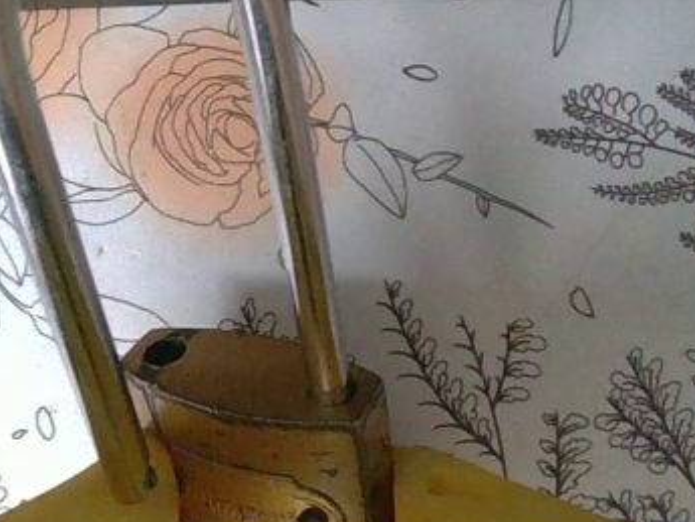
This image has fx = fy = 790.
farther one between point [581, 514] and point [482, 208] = point [482, 208]
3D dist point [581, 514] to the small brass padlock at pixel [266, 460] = 3.1 cm
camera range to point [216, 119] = 10.4 cm
